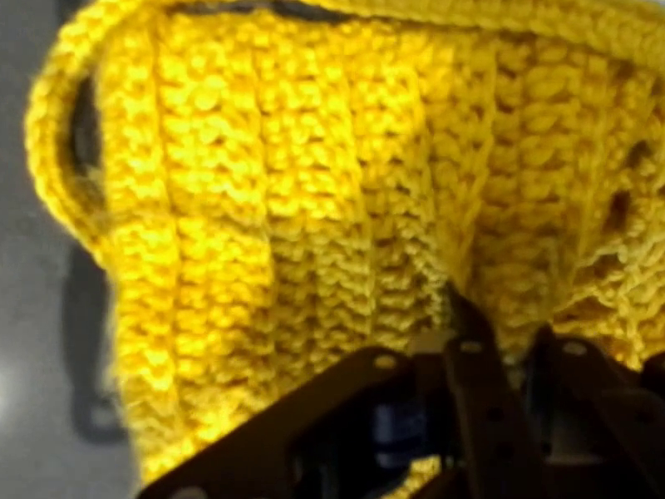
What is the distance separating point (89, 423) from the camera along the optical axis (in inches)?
7.77

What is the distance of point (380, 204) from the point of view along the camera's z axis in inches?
5.67

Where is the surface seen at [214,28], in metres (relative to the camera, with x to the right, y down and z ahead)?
(-0.027, -0.050, 0.143)

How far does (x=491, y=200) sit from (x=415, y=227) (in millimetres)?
19

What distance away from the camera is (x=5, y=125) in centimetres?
17.2

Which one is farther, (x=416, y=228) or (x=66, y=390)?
(x=66, y=390)

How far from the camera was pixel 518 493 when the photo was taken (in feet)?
0.250

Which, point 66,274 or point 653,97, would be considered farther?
point 66,274

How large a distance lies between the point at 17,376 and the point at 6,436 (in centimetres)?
2.2

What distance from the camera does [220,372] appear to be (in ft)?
0.496

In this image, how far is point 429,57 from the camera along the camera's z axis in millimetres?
136

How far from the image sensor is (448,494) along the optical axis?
8.7cm

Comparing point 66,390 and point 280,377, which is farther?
point 66,390

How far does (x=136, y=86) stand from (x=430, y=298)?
0.274 feet

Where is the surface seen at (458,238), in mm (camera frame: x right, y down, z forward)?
(30, -3, 141)

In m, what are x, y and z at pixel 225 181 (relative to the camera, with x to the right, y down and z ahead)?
(-0.025, -0.016, 0.146)

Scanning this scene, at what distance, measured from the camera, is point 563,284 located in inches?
5.45

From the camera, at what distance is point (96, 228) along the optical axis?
0.158m

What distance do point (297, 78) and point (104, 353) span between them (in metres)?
0.105

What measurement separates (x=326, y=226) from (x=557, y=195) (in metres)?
0.054

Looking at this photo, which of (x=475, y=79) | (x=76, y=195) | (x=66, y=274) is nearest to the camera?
(x=475, y=79)

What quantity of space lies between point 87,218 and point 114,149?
0.075ft

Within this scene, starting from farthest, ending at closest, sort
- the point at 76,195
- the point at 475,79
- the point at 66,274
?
1. the point at 66,274
2. the point at 76,195
3. the point at 475,79
